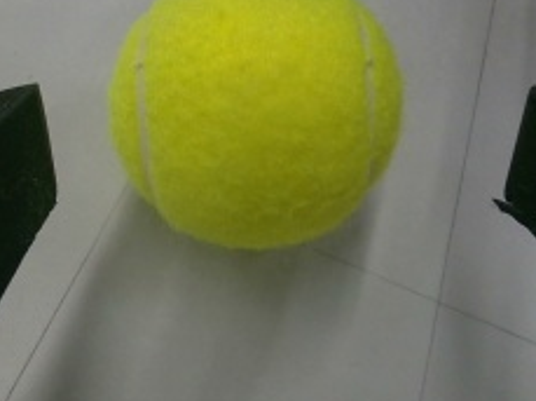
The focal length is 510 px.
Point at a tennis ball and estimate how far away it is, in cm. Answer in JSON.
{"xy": [256, 85], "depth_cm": 8.9}
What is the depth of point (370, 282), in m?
0.141
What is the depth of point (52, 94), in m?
0.153
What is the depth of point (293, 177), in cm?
9.4
